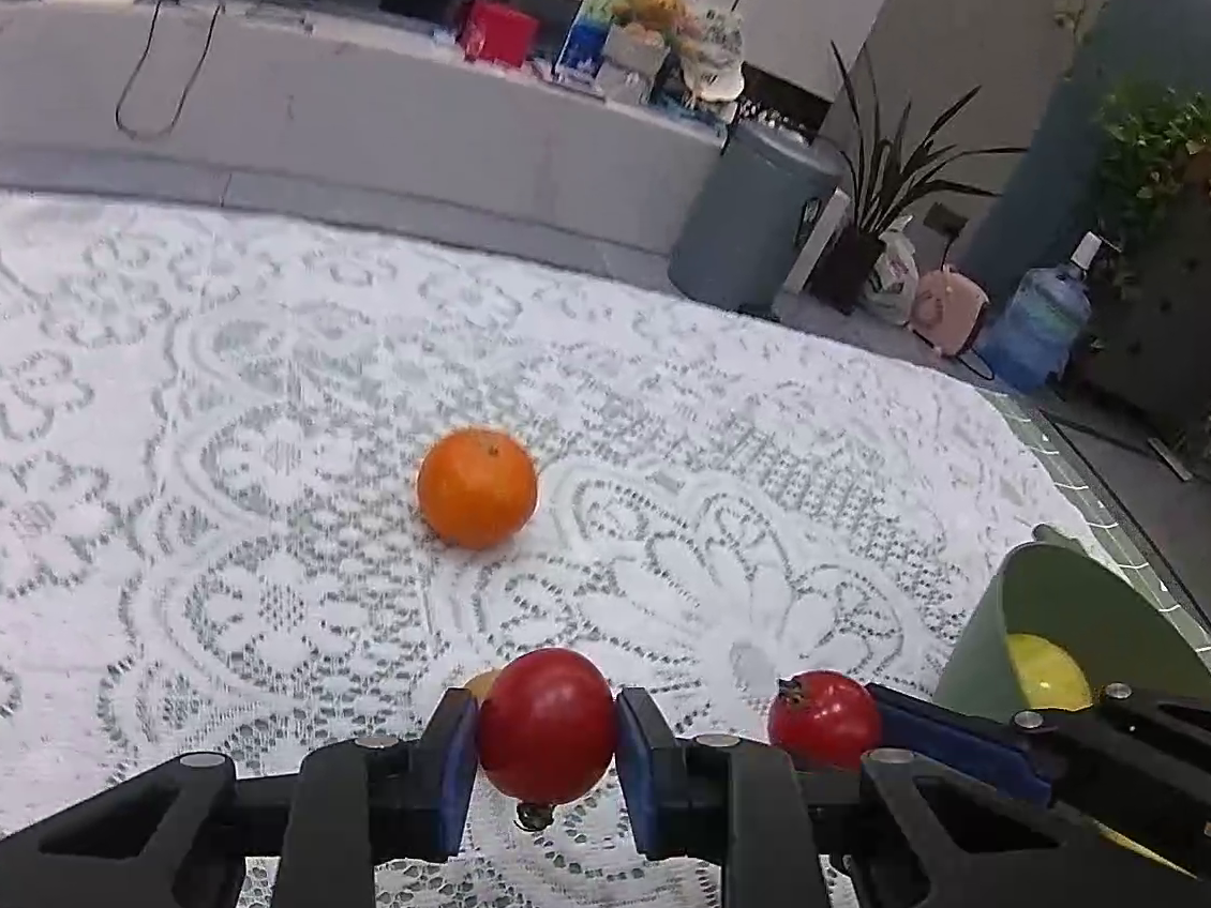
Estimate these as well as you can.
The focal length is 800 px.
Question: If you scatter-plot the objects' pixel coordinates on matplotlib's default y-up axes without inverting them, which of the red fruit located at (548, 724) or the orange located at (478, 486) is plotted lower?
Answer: The orange

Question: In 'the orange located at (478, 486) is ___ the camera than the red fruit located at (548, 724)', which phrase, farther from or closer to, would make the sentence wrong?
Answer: Closer to

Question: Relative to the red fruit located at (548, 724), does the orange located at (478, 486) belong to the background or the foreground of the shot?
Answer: The background

